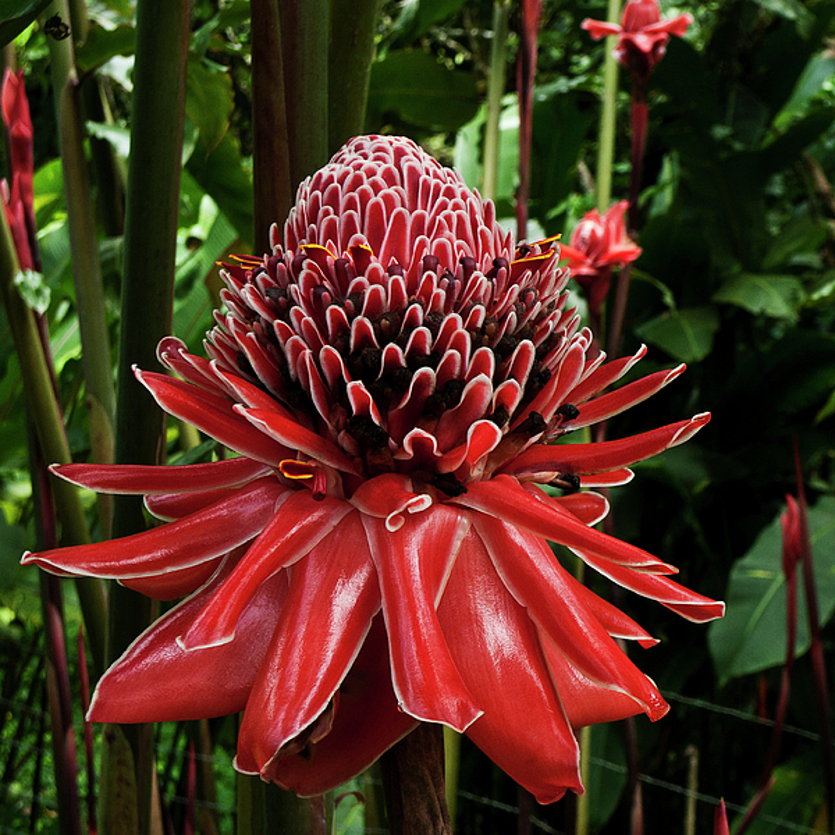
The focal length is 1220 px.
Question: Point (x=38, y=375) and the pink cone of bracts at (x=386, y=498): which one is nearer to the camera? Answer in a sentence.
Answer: Comparing point (x=38, y=375) with the pink cone of bracts at (x=386, y=498), the nearer to the camera is the pink cone of bracts at (x=386, y=498).

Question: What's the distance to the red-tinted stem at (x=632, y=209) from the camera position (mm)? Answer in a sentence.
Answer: The red-tinted stem at (x=632, y=209) lies at roughly 755 millimetres from the camera.

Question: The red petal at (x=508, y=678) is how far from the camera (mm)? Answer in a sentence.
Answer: The red petal at (x=508, y=678) lies at roughly 290 millimetres from the camera.

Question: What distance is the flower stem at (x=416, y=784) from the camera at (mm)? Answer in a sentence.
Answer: The flower stem at (x=416, y=784) appears at a camera distance of 300 millimetres.

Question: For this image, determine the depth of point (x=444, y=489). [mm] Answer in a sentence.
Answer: The camera is separated from point (x=444, y=489) by 313 millimetres.

